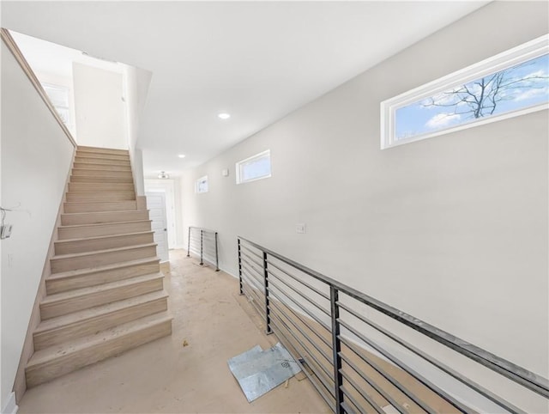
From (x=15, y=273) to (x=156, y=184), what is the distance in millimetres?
5969

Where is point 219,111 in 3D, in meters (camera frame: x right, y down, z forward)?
(-0.62, -1.07, 2.44)

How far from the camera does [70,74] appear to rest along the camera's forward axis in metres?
4.86

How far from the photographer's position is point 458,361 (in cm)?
144

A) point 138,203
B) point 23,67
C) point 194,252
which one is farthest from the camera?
point 194,252

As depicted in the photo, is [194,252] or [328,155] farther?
[194,252]

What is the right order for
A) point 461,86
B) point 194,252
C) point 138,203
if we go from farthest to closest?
point 194,252
point 138,203
point 461,86

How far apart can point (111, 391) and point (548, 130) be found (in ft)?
10.3

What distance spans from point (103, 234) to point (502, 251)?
12.5ft

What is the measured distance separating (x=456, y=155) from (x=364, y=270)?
110 cm

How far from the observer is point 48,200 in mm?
2271

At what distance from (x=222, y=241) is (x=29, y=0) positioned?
12.9 ft

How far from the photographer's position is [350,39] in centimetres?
144

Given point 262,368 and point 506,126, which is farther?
point 262,368

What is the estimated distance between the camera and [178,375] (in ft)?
5.75

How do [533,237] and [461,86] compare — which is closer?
[533,237]

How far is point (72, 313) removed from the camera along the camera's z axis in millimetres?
2072

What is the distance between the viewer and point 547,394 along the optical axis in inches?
22.1

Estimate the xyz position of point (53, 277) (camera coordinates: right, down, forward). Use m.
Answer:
(-2.18, 0.69, 2.15)

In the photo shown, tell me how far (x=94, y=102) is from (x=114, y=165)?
6.93 feet

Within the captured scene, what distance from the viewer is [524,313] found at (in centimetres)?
118

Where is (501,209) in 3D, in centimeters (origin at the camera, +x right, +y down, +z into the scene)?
(127, 1, 122)

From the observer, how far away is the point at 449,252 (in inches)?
55.8
